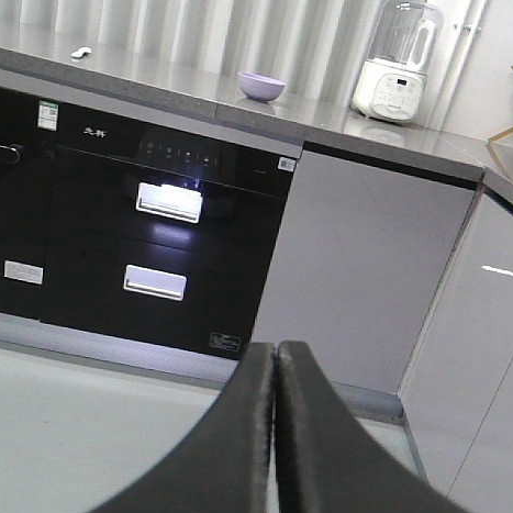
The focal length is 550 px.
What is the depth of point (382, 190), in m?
1.425
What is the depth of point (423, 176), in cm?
141.3
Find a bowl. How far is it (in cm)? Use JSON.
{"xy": [263, 88], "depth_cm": 147.6}
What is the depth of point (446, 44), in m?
1.876
